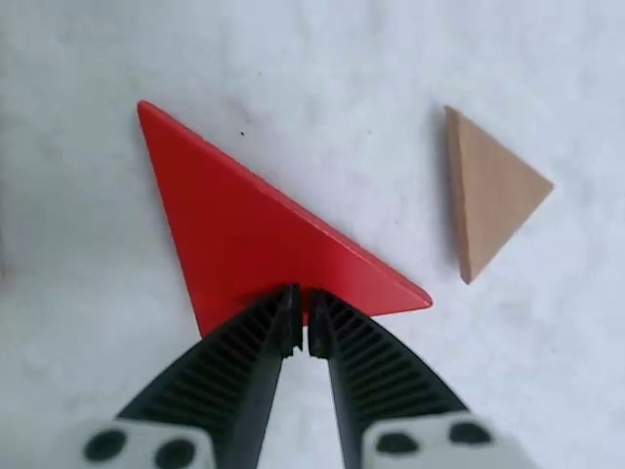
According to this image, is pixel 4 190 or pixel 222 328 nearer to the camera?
pixel 222 328

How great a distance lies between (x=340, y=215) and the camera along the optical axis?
122 mm

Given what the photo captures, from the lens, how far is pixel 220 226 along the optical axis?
0.12 m

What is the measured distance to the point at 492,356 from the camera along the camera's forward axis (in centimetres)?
13.4

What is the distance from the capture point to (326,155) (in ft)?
0.39

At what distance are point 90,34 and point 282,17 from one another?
0.160 ft

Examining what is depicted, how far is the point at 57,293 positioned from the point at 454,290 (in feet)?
0.39

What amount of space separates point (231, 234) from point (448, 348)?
0.241 ft

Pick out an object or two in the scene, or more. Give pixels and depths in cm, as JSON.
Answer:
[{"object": "red triangle", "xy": [254, 235], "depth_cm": 11.6}, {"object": "tan triangle", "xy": [494, 191], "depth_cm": 11.0}]

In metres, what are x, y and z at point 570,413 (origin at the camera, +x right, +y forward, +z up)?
(0.078, 0.140, -0.057)

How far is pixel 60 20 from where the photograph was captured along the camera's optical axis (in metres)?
0.11

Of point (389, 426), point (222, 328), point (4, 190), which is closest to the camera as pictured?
point (389, 426)

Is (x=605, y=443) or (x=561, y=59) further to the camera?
(x=605, y=443)

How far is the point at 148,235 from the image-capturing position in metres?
0.13

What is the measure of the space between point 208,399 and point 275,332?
0.95 inches

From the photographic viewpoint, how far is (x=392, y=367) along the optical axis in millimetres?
93

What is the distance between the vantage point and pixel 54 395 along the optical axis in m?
0.14

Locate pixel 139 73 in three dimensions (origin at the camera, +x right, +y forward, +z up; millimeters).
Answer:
(-47, 113, 41)
